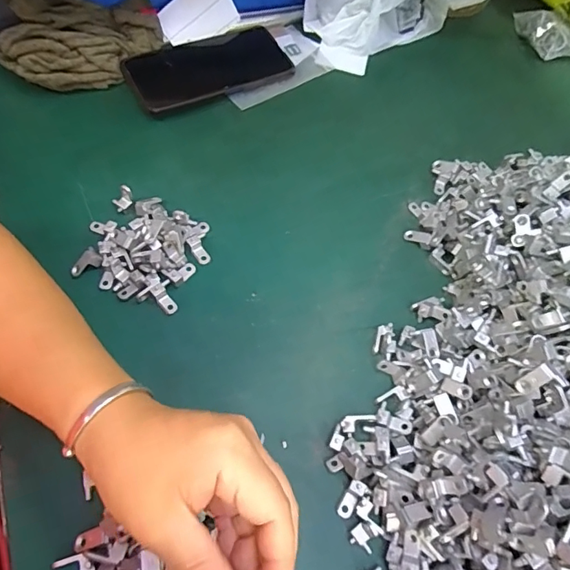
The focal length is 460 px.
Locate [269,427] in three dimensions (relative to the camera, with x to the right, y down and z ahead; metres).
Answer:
(-0.011, 0.097, 0.318)

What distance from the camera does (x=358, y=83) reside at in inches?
19.09

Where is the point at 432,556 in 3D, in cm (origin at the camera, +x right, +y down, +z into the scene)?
(8.8, 16.2, 28.1)

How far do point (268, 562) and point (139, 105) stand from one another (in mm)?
406

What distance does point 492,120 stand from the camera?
18.69 inches

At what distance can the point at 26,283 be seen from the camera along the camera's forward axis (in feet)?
0.922

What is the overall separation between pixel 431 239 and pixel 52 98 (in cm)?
38.2

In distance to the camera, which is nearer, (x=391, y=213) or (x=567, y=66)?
(x=391, y=213)

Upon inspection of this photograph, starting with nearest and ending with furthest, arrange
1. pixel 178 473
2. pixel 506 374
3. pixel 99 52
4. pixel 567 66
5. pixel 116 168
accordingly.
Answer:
pixel 178 473
pixel 506 374
pixel 116 168
pixel 99 52
pixel 567 66

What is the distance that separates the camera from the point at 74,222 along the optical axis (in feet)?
1.236

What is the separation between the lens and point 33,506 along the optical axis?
0.278 m

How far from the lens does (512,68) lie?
0.515 metres

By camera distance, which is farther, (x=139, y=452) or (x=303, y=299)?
(x=303, y=299)

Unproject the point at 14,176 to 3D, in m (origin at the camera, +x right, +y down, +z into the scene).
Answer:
(-0.237, -0.095, 0.398)

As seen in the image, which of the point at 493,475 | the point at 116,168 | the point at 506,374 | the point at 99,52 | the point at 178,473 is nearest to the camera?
the point at 178,473

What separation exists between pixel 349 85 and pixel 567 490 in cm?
40.0

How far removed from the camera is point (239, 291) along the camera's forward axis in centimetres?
36.4

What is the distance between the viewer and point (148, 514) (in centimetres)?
20.5

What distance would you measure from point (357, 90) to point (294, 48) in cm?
8.5

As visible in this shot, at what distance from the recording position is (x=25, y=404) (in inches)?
10.15

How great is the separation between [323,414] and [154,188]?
23.5 centimetres

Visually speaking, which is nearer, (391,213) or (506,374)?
(506,374)

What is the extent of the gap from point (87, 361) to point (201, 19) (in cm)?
38.0
